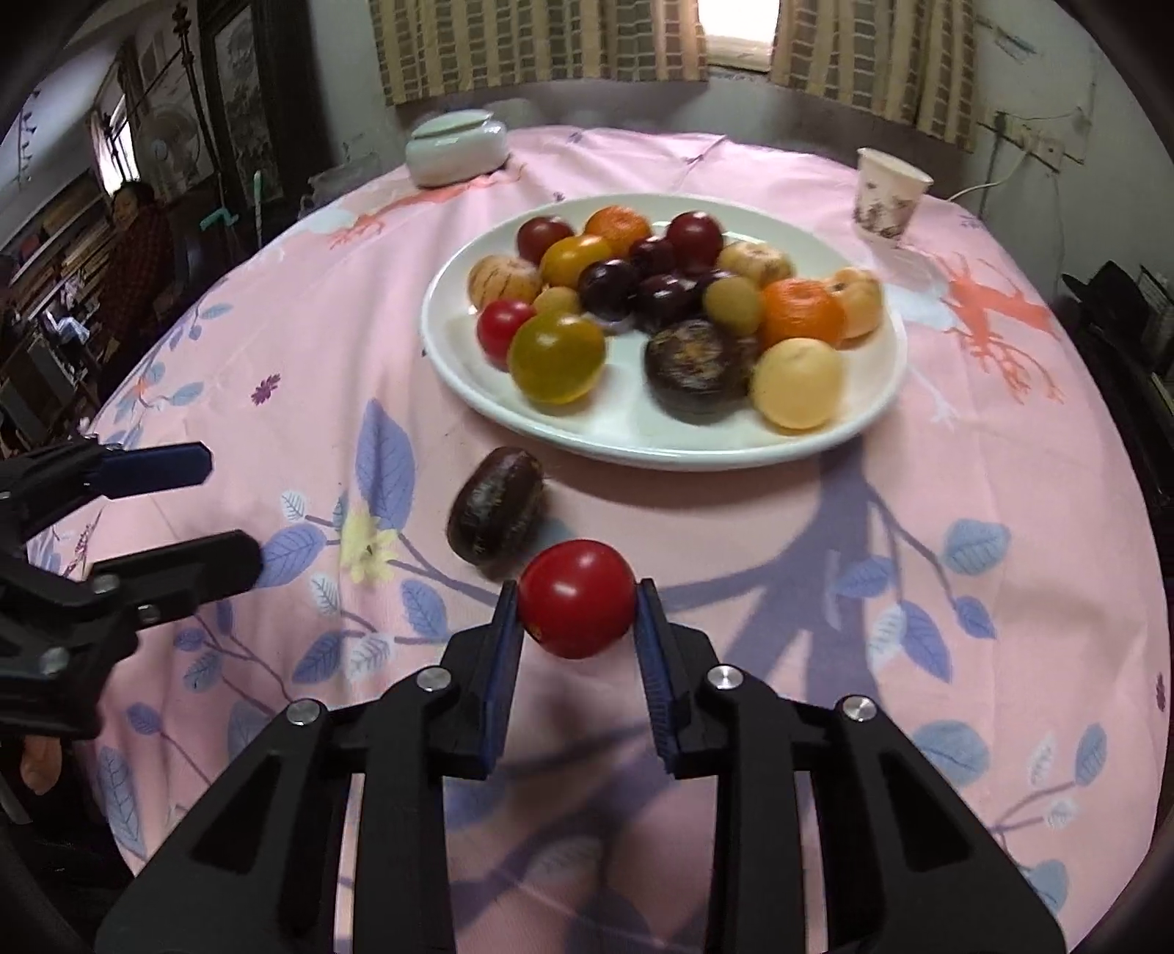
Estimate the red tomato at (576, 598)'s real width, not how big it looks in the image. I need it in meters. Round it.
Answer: The red tomato at (576, 598): about 0.03 m.
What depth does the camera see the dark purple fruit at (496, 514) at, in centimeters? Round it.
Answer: 14 cm from the camera.
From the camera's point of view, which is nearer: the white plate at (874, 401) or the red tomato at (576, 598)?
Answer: The red tomato is nearer.
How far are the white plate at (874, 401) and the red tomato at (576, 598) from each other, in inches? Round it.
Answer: Roughly 6 in in a straight line.
